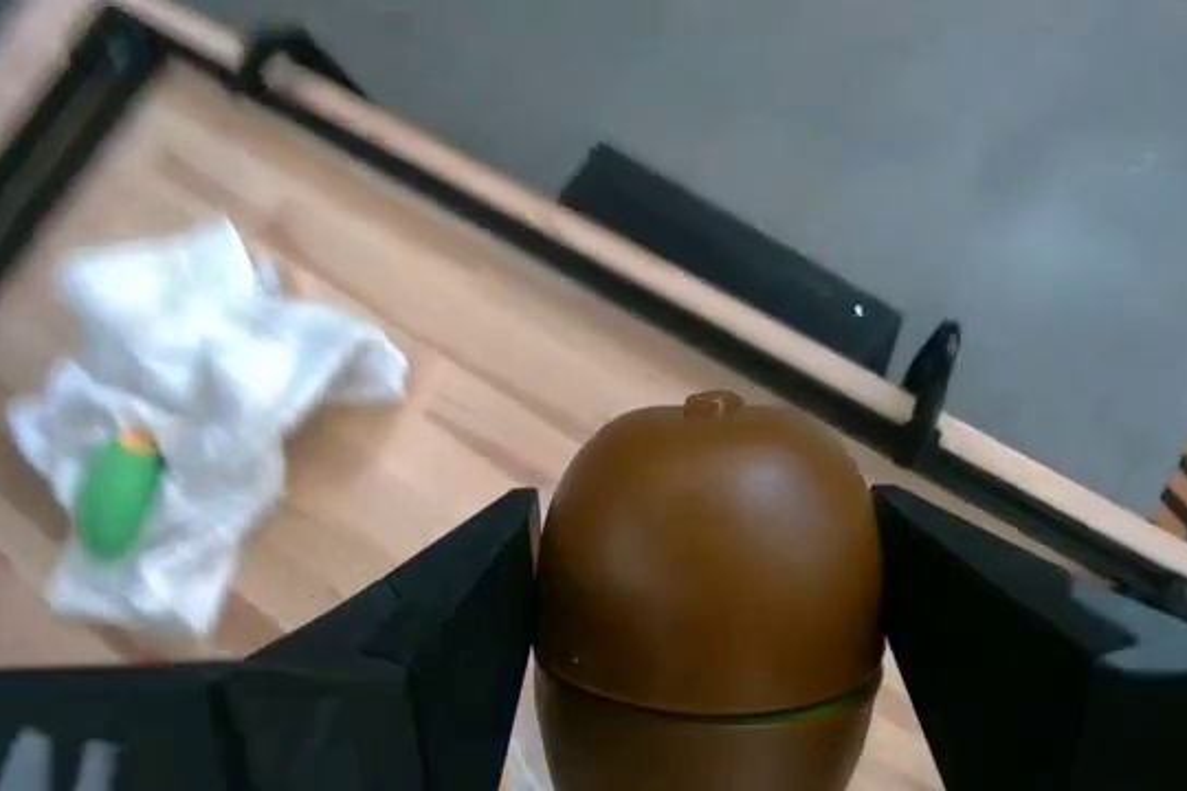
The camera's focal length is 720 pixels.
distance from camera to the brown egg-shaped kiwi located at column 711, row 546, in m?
0.083 m.
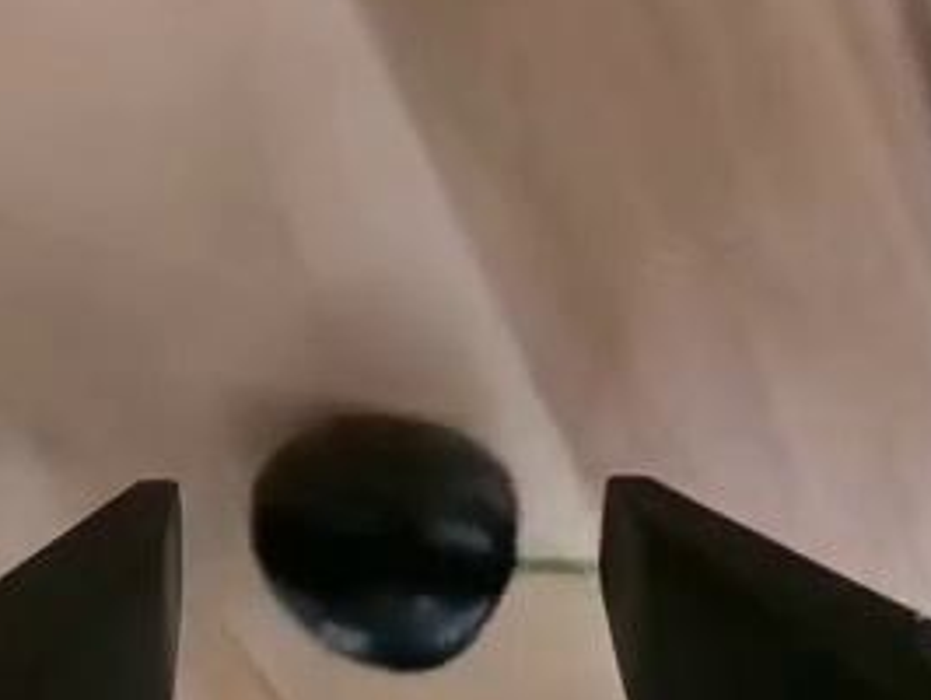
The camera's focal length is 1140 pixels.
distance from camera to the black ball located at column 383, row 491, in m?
0.111 m.
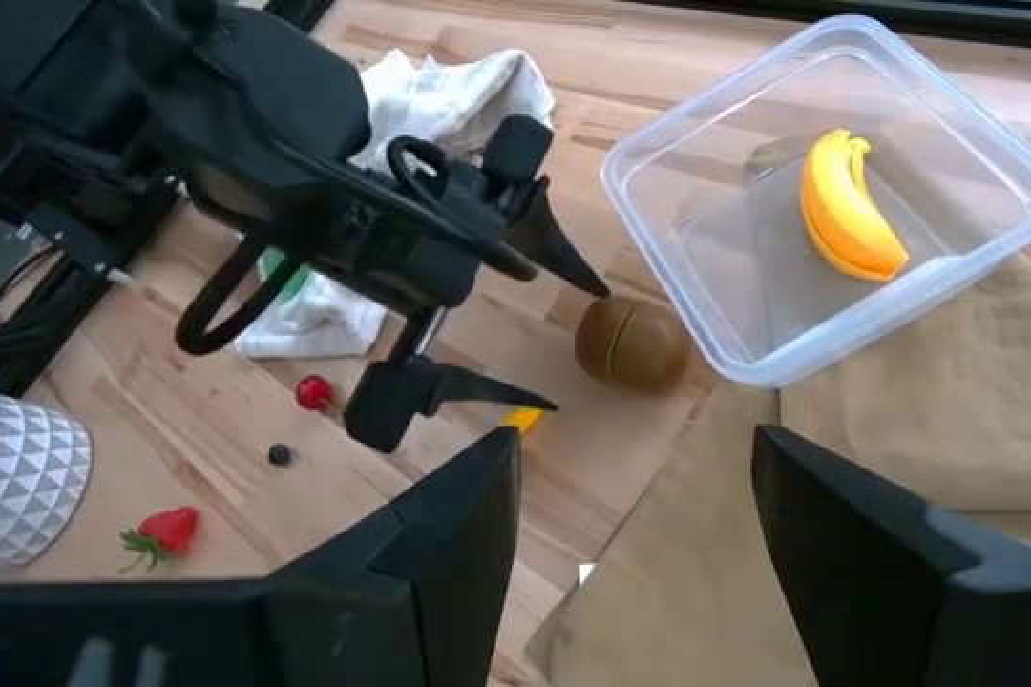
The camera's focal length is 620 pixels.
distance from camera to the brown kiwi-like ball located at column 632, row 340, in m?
0.342 m.
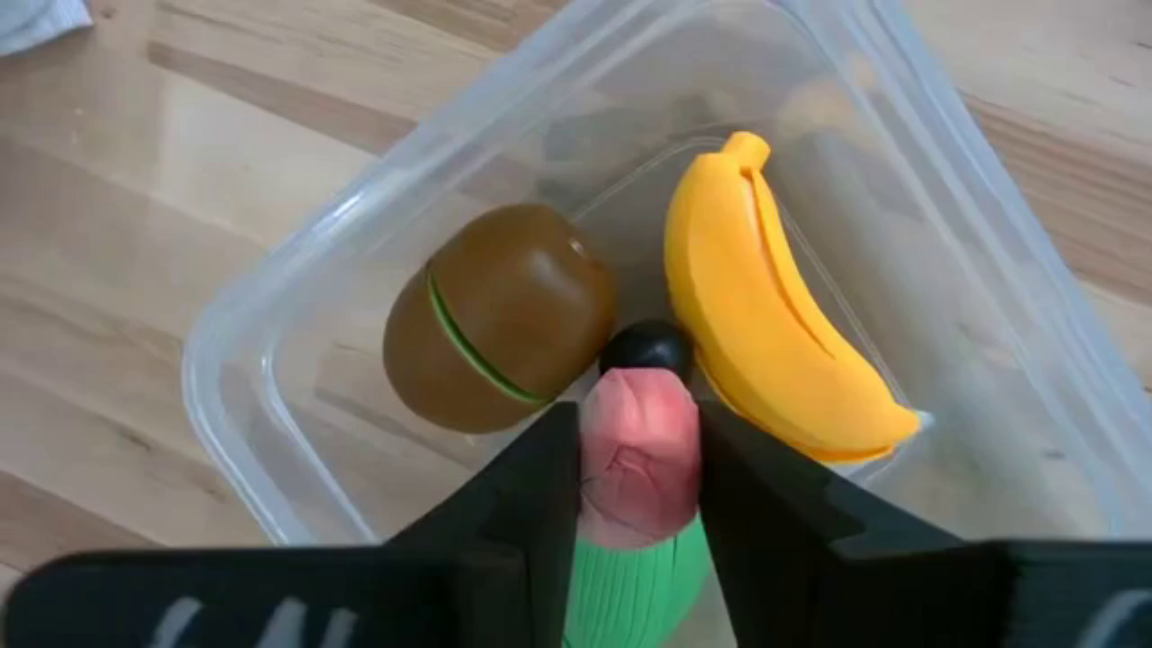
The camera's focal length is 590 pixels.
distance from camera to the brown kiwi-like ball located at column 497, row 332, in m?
0.144 m.
